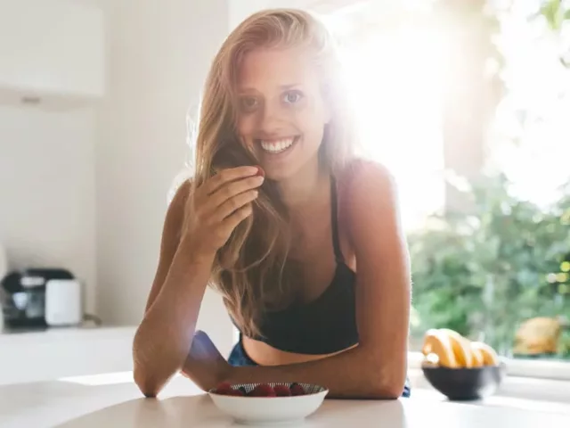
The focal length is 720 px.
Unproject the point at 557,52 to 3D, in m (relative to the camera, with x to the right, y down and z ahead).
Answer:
(0.68, -0.40, 1.81)

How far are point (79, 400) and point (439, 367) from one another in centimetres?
74

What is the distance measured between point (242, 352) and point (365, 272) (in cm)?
35

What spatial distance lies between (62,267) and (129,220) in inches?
15.3

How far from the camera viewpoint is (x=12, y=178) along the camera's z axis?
2.71 meters

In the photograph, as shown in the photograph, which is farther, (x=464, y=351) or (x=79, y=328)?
(x=79, y=328)

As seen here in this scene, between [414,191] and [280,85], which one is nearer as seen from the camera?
[280,85]

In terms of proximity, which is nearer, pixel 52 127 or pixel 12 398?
pixel 12 398

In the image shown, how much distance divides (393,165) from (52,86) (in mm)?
1259

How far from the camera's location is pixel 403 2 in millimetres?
2113

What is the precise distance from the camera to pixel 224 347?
83.4 inches

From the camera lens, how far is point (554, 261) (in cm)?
178

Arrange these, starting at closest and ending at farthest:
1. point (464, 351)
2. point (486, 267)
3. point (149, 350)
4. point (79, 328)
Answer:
point (149, 350) → point (464, 351) → point (486, 267) → point (79, 328)

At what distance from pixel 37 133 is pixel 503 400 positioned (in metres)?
1.97

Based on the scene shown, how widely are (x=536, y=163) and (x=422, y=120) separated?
0.38 meters

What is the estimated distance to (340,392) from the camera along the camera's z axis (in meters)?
1.16

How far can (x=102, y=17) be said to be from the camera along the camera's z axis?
2713 millimetres

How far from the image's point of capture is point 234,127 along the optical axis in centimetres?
133

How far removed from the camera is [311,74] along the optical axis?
1294mm

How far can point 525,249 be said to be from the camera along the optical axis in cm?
183

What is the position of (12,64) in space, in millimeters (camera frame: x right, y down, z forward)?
(-928, -507, 2455)

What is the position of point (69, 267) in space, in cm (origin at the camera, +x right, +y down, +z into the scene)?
(-85, 21, 285)

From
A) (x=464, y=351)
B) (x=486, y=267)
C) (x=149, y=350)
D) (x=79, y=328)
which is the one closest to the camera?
(x=149, y=350)
